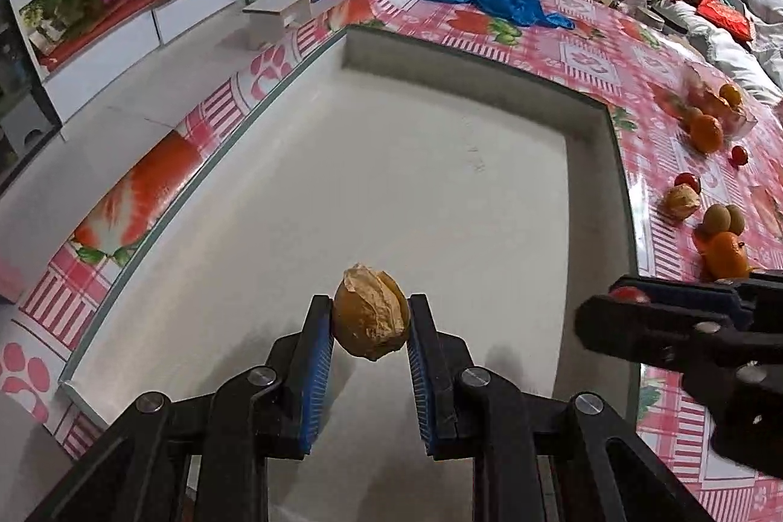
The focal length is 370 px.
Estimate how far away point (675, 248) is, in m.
0.193
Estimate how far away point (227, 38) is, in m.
1.421
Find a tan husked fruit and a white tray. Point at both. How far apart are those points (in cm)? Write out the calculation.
Tan husked fruit: pixel (371, 311), depth: about 10.4 cm
White tray: pixel (305, 159), depth: about 21.6 cm
Difference across the image: about 7.0 cm
Depth difference = 21.6 - 10.4 = 11.2 cm
Straight-line distance = sqrt(difference across the image^2 + depth difference^2) = sqrt(7.0^2 + 11.2^2) = 13.2 cm
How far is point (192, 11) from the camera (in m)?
1.373
